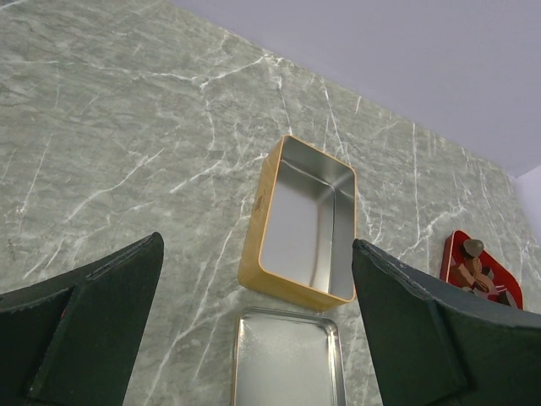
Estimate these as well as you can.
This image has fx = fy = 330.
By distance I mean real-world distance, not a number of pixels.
Distance of the spot at pixel (100, 30) relative to the spot at pixel (240, 143)?
Answer:
Approximately 22.8 cm
Let me know the depth of the spot at pixel (438, 203).
Answer:
Approximately 60.5 cm
how far away is the spot at pixel (444, 133) from the spot at pixel (438, 203)
Answer:
Approximately 23.2 cm
Relative to the spot at pixel (73, 139), how far back does the spot at pixel (161, 22) sit?
Answer:
Approximately 14.6 cm
Is the spot at pixel (444, 133) farther from the camera than the spot at pixel (224, 156), or is it the other way around?
Answer:
The spot at pixel (444, 133)
how far away is the spot at pixel (240, 143) from the camera in this shot
Answer:
Approximately 44.1 cm
How far is the spot at pixel (100, 30) from where the picture was taken?
Answer:
Approximately 41.8 cm
Tell me how far it is between the spot at pixel (73, 139) and the spot at pixel (224, 156).
Answer:
Approximately 16.6 cm
